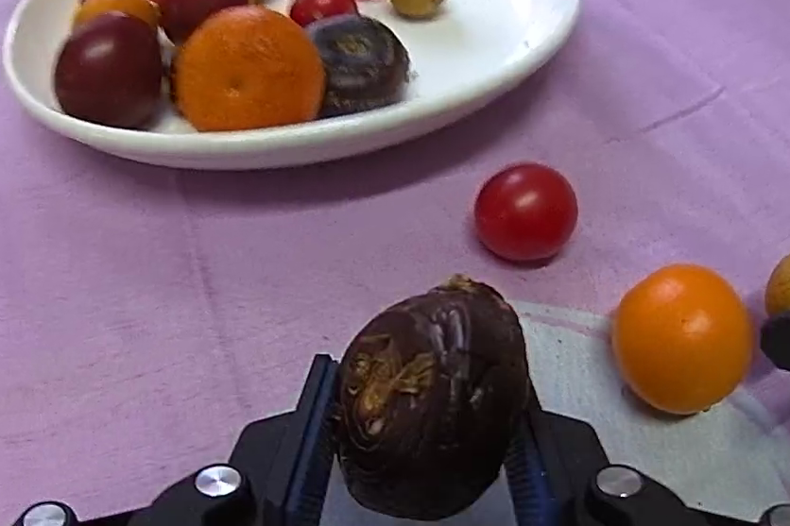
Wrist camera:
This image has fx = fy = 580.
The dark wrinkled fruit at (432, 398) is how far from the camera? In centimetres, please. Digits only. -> 8.8
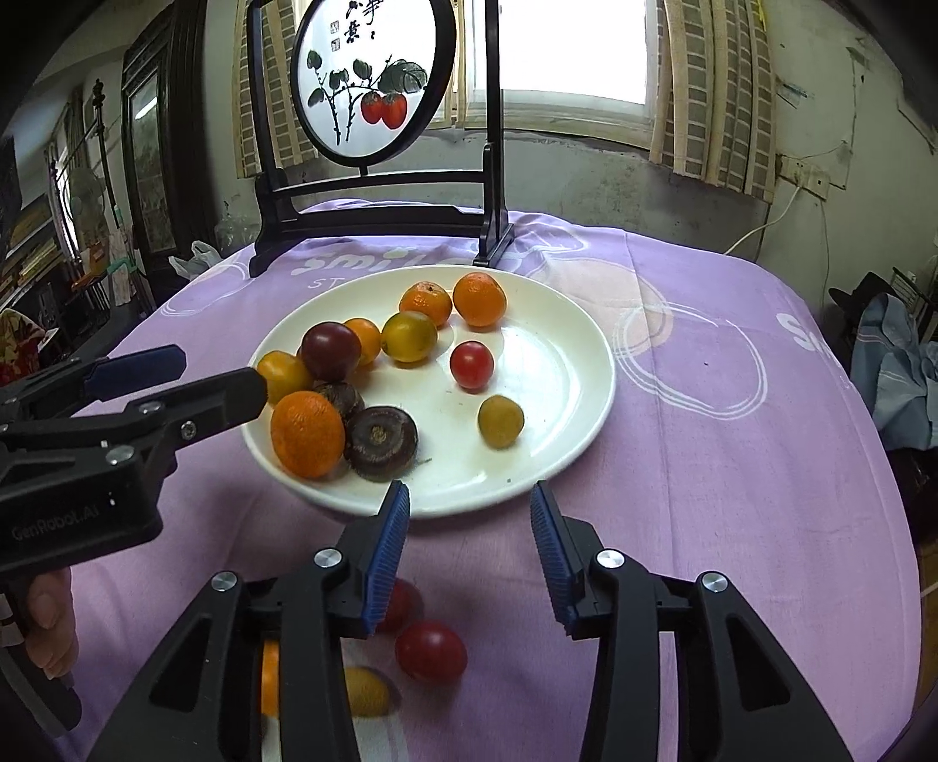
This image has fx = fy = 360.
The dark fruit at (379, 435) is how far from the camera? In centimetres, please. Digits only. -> 18.6
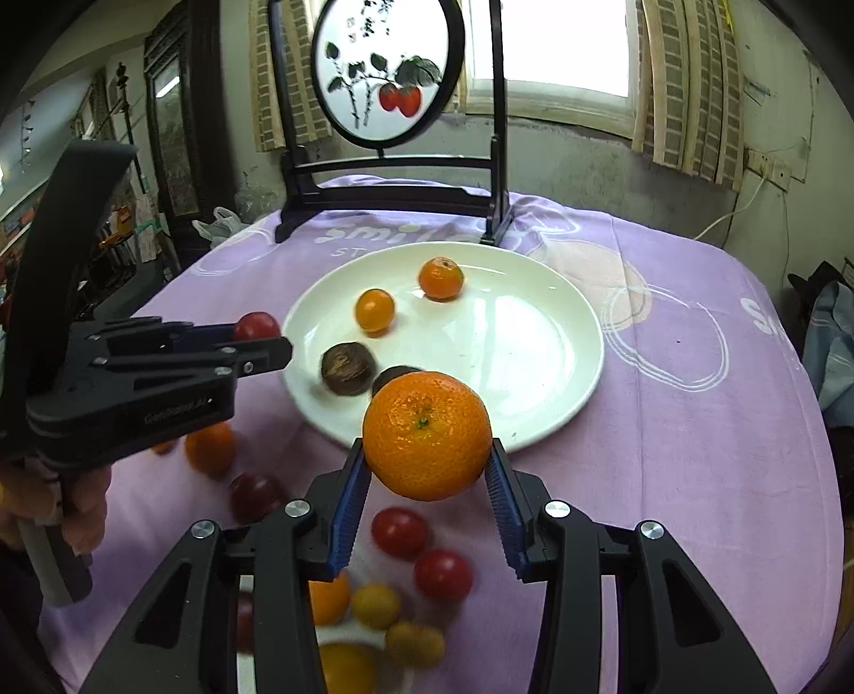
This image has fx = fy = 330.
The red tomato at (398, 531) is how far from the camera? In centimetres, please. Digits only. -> 14.9
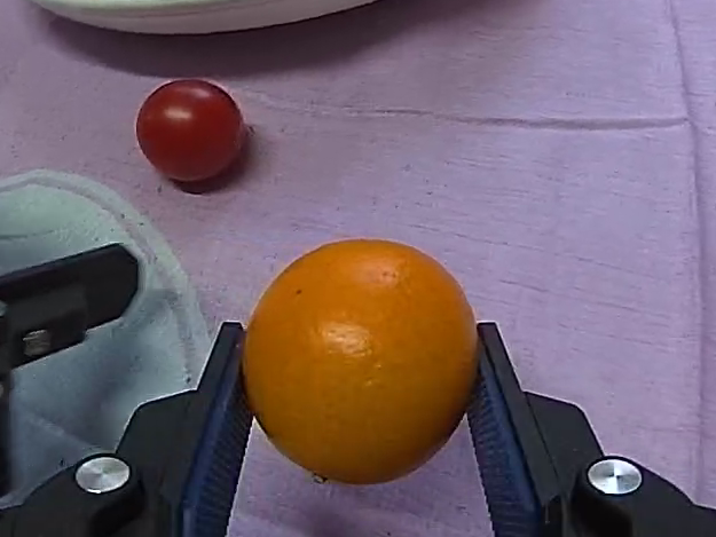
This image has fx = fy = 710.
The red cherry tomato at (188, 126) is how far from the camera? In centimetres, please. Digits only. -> 18.5
